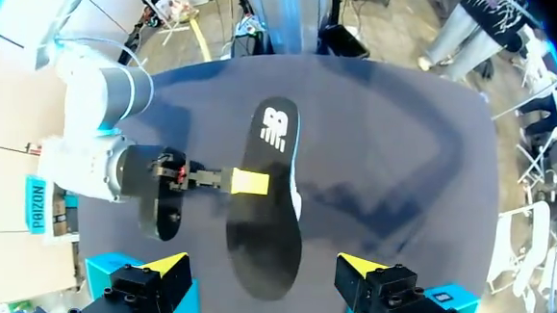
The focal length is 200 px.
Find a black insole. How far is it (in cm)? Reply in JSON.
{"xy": [264, 240], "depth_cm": 22.4}
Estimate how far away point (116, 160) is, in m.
0.210
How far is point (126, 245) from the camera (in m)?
0.548
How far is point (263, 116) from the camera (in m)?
0.248
